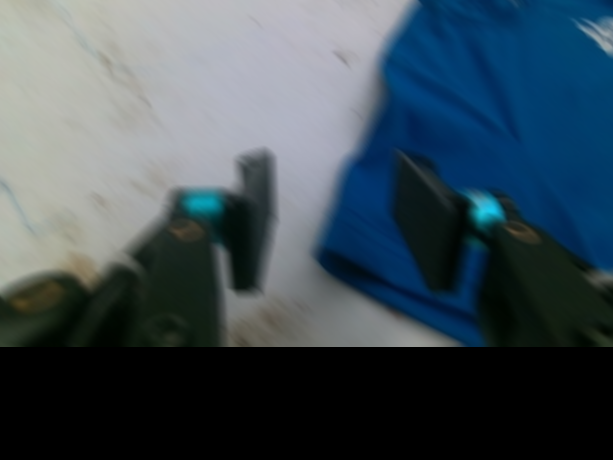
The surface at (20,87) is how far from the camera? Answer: roughly 5.6 inches
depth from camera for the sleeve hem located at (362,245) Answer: roughly 5.2 inches
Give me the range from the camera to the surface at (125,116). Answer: roughly 5.7 inches
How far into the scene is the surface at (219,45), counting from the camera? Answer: roughly 7.0 inches
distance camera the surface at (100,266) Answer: roughly 4.4 inches
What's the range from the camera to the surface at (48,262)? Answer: roughly 4.3 inches
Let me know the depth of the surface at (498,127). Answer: roughly 7.0 inches
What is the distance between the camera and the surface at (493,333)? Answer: roughly 2.7 inches
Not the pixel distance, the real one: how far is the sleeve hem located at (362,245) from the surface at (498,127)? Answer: roughly 4.4 inches
